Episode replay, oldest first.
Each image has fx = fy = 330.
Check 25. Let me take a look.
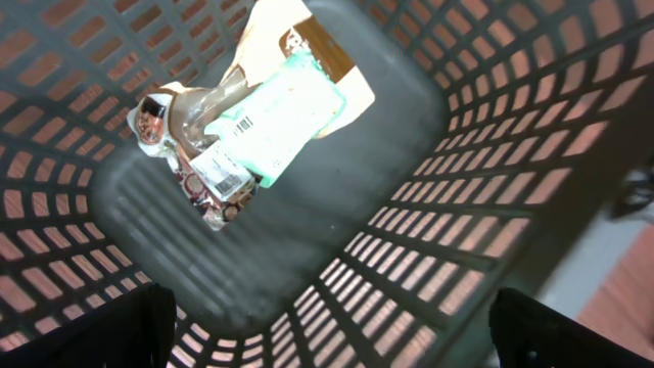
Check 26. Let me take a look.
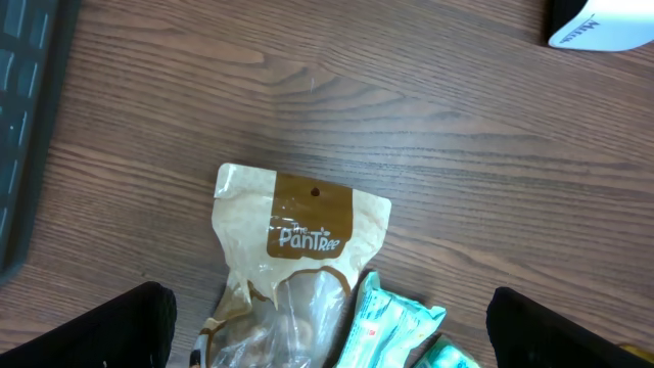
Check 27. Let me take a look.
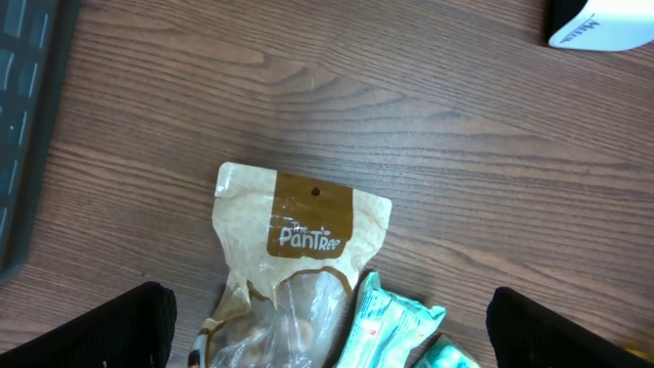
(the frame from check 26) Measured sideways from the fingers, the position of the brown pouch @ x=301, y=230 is 2cm to the left.
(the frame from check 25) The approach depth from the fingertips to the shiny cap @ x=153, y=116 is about 23cm.
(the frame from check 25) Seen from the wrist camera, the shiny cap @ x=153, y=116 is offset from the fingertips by 16cm to the left.
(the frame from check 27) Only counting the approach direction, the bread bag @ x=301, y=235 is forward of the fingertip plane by 14cm.
